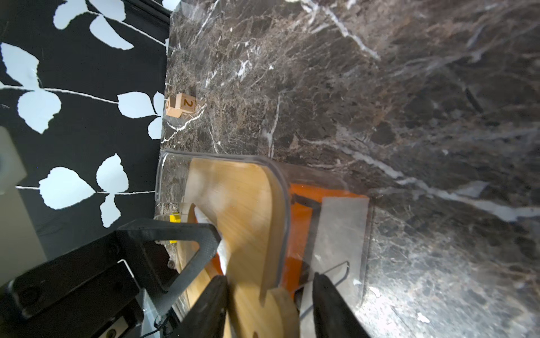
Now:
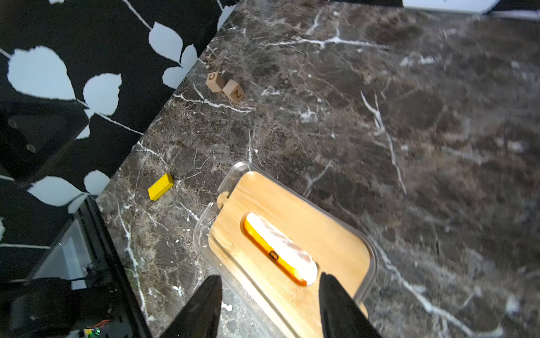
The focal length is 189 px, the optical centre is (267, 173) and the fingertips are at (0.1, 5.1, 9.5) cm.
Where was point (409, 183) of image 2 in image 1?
[378, 41]
